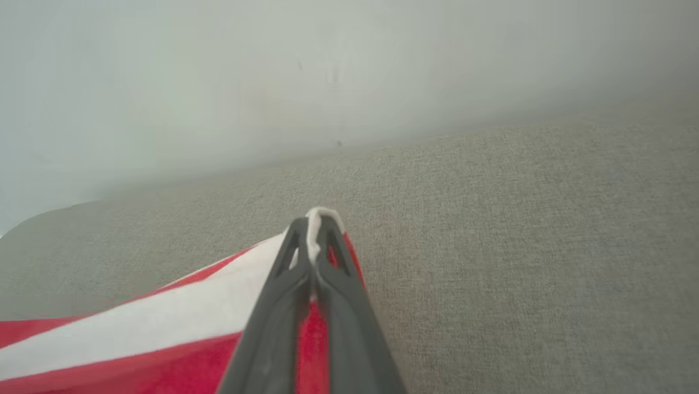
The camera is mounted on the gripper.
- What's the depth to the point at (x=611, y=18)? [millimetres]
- Approximately 305 mm
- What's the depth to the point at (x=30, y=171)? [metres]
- Approximately 0.559 m
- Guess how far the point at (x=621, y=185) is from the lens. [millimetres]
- Approximately 188 mm
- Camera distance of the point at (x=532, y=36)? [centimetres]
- Approximately 32.4 cm
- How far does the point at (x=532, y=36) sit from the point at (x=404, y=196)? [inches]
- Approximately 8.6 in
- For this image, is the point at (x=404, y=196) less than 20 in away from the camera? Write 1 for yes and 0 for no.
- 1
